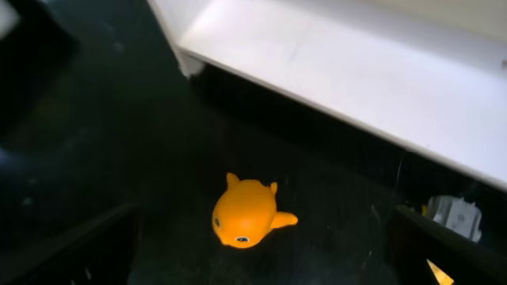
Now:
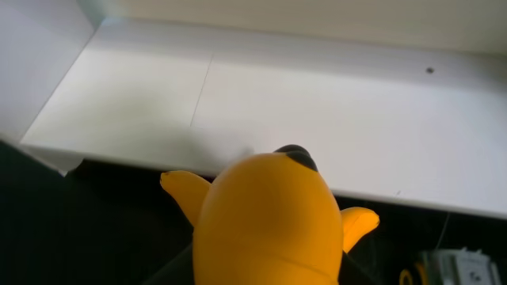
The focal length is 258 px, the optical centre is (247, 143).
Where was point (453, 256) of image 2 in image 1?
[451, 201]
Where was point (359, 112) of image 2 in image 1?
[421, 82]
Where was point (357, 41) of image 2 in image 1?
[446, 24]
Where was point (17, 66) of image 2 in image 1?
out of view
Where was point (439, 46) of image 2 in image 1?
out of view
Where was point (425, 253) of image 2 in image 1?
[432, 196]
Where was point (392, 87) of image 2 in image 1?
[460, 70]
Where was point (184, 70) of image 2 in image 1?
[293, 18]
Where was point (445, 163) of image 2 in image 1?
[477, 137]
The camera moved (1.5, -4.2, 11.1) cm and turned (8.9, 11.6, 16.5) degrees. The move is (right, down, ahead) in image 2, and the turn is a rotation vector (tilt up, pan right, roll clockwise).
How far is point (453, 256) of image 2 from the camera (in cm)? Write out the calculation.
Same point in image 1: (451, 201)
Lens distortion: small
Without the rotation = (451, 201) rotated by (-8.9, -11.6, -16.5) degrees = (394, 185)
Disparity in y = 185 − 256 = -71 px
Pixels from centre = 185 − 143 = 42 px
Depth = (focal length × move down − pixels from centre × move ahead) / disparity = (258 × (-4.2) − 42 × 11.1) / (-71) = (-1083.6 − 466.2) / (-71) = -1549.8 / (-71) = 21.8 cm
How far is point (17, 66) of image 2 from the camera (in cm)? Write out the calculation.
Same point in image 1: out of view, so can't triangulate
Estimated depth ≈ 24.6 cm
